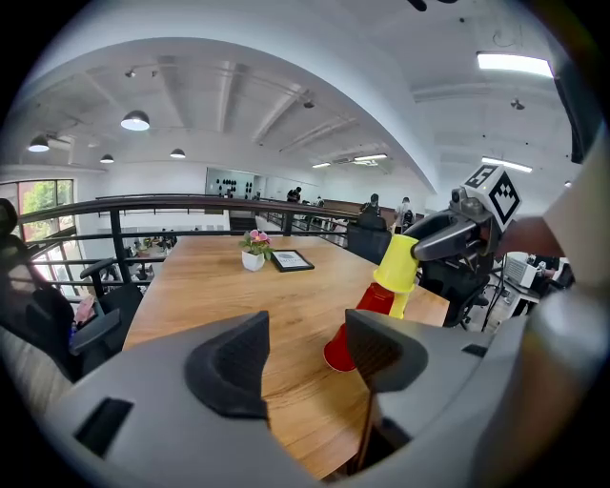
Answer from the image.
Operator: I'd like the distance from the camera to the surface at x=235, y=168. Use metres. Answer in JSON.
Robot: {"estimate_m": 4.98}
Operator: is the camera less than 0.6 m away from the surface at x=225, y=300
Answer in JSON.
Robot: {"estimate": true}
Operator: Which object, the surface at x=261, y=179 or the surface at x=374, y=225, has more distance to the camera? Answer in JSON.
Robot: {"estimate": "surface at x=261, y=179"}
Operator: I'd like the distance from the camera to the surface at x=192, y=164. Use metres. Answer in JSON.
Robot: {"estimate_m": 4.15}
